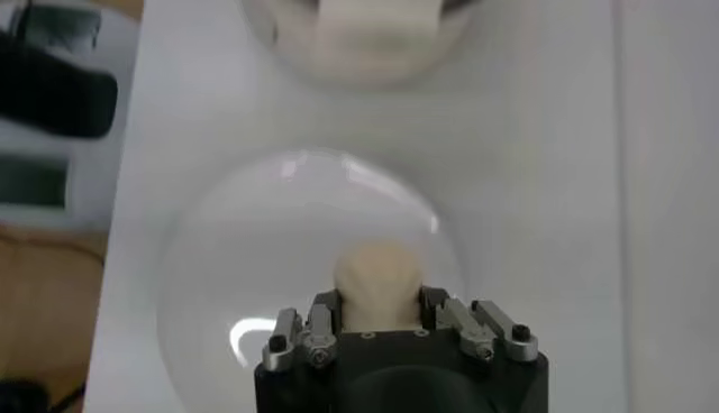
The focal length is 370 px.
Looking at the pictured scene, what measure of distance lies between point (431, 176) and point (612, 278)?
10.45 inches

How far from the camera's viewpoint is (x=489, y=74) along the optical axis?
47.2 cm

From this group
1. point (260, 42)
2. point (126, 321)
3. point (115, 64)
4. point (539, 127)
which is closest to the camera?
point (126, 321)

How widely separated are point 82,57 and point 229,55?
2.478 feet

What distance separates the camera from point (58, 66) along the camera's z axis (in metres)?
0.795

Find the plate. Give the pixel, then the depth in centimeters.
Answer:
(225,271), 38.6 centimeters

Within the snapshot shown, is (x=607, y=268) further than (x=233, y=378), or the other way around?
(x=607, y=268)

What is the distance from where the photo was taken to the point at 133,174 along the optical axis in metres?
0.391

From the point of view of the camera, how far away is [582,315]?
1.477ft

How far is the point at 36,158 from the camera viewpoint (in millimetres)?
827

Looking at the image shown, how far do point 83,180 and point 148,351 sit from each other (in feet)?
2.208

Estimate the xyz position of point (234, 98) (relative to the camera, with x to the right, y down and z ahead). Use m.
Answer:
(-0.146, -0.131, 0.418)

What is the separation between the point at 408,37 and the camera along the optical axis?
0.256 metres

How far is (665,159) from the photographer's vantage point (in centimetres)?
49.0

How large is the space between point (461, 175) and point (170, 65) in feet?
1.174

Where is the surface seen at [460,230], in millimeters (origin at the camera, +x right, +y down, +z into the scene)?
(115, 20, 439)

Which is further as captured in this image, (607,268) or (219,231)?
(607,268)

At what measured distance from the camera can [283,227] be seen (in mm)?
401

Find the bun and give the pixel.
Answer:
(380, 286)
